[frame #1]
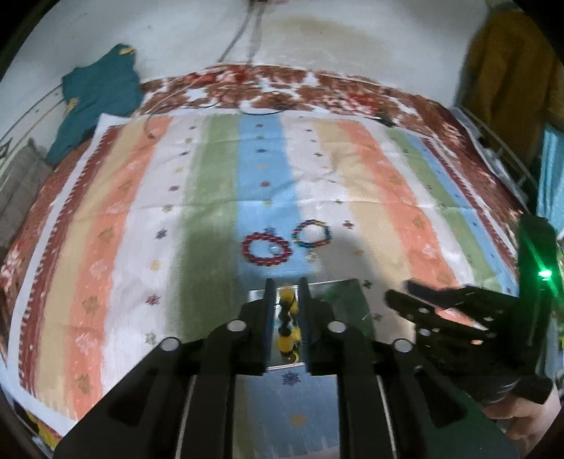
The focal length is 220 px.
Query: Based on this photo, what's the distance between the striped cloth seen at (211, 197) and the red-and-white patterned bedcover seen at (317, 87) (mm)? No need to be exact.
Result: about 685 mm
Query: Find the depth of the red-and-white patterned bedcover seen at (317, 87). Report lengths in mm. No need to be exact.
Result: about 735 mm
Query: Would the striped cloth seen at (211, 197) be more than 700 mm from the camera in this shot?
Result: no
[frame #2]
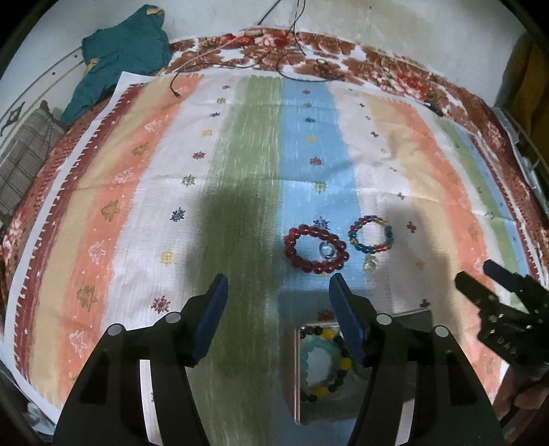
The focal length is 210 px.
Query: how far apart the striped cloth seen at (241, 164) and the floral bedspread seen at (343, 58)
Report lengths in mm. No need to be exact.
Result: about 629 mm
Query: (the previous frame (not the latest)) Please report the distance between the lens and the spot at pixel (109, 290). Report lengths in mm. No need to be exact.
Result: about 249 mm
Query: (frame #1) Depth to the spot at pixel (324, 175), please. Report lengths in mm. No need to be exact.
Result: about 457 mm
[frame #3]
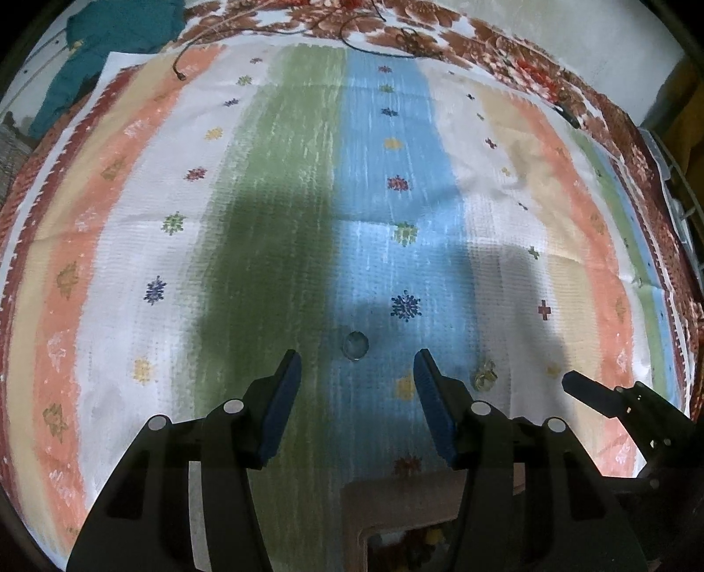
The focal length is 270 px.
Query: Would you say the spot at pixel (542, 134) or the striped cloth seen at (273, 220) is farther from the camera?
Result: the spot at pixel (542, 134)
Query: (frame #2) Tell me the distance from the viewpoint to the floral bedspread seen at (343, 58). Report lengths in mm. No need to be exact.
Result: about 548 mm
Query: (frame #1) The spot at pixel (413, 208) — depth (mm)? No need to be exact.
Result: about 442 mm
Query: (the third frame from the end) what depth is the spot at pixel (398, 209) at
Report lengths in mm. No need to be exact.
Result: about 430 mm
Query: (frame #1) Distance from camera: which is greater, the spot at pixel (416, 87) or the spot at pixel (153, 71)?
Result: the spot at pixel (416, 87)
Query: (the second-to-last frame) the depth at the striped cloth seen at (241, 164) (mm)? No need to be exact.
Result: about 302 mm
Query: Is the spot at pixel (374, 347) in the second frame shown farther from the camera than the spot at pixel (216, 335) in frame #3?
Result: no
